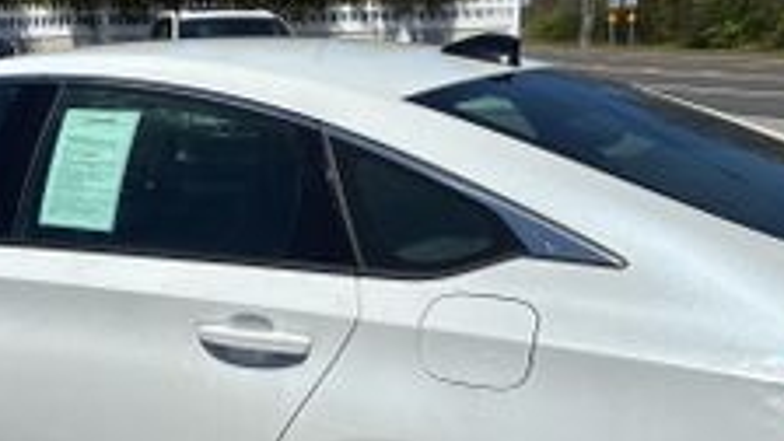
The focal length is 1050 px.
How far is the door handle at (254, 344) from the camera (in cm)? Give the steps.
Edges: (198, 341), (311, 341)
Physical span ≈ 21.1 cm
Apparent span = 311 − 198 = 113 px
Depth = focal length × physical span ÷ apparent span = 1050 × 21.1 ÷ 113 = 196.1 cm
